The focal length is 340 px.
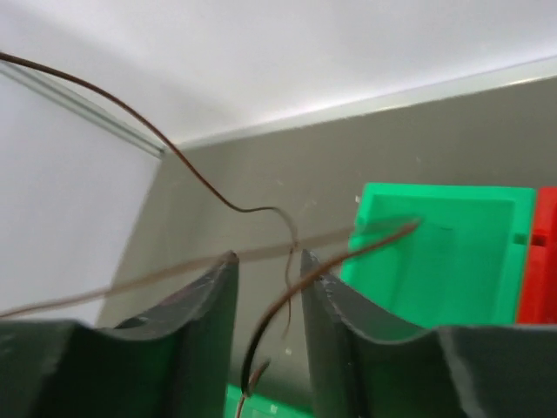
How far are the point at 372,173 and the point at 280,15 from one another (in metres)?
0.21

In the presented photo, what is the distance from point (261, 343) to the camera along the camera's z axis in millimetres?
403

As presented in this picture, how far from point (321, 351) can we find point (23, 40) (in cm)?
74.2

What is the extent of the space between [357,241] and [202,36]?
0.35 m

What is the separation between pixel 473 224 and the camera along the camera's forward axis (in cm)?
27.0

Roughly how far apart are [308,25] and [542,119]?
9.88 inches

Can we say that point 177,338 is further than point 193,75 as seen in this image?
No

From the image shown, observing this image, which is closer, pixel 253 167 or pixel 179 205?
pixel 253 167

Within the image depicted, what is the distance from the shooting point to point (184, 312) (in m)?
0.08

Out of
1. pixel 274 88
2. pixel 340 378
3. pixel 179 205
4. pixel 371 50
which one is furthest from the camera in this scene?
pixel 179 205

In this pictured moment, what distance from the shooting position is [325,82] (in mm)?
461

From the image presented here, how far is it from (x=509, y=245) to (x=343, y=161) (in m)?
0.24

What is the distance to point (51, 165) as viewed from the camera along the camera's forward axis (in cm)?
71.4

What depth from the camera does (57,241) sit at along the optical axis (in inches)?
28.56

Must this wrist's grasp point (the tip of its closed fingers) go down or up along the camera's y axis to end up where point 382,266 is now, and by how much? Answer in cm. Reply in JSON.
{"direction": "down", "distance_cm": 2.6}

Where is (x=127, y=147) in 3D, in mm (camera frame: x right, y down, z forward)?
(-367, -156, 824)

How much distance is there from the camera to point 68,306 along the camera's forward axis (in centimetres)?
74.3

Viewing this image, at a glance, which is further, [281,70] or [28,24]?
[28,24]

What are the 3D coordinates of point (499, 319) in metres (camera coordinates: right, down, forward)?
(0.132, 0.064, 0.202)

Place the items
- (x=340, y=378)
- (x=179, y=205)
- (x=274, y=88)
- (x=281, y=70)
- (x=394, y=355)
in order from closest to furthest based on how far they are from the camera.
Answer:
(x=394, y=355)
(x=340, y=378)
(x=281, y=70)
(x=274, y=88)
(x=179, y=205)

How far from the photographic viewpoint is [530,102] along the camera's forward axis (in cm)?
30.9

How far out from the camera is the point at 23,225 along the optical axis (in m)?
0.68

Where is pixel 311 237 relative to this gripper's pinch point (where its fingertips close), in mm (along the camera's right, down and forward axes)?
(43, 11, 267)

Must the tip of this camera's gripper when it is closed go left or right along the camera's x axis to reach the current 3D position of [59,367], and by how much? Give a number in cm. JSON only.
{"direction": "left", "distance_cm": 1.7}

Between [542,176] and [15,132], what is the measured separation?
84.6 cm

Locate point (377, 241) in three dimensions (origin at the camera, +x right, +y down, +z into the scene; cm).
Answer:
(8.3, 2.5, 28.6)

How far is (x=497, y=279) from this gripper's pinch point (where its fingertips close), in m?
0.22
